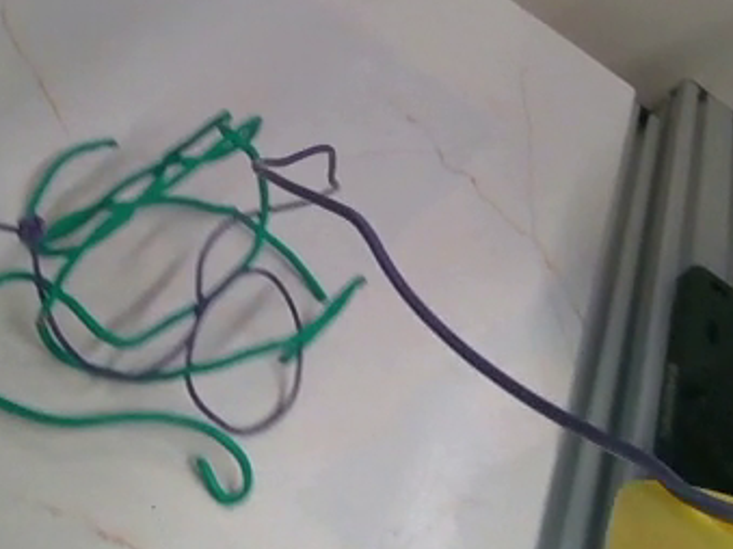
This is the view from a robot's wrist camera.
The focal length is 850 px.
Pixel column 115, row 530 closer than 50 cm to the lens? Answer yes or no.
Yes.
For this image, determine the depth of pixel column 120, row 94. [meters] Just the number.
0.317
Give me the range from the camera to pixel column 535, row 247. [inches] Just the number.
15.6
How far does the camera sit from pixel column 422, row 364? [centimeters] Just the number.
31.9
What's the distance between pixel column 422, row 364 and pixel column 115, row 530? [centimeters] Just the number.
13.2
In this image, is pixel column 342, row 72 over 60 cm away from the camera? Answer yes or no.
No.
